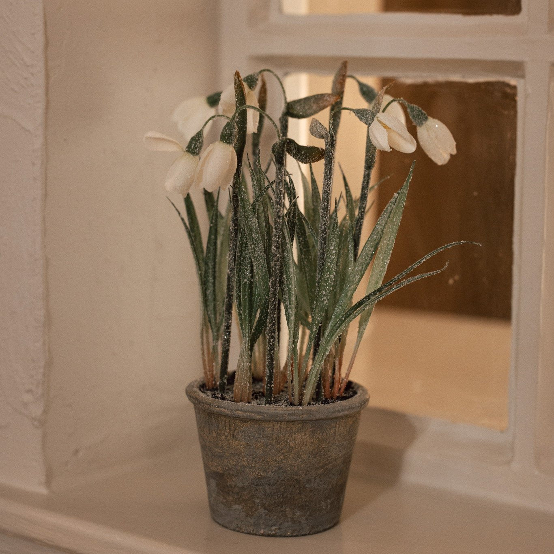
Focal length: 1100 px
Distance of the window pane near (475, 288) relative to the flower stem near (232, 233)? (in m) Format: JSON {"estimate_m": 0.207}
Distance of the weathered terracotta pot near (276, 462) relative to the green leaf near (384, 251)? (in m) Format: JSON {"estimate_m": 0.132}
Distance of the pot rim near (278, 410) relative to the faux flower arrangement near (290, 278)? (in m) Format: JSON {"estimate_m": 0.073}
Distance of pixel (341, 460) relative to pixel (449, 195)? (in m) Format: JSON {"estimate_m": 0.214}
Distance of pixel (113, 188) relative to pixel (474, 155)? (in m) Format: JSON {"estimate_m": 0.235}
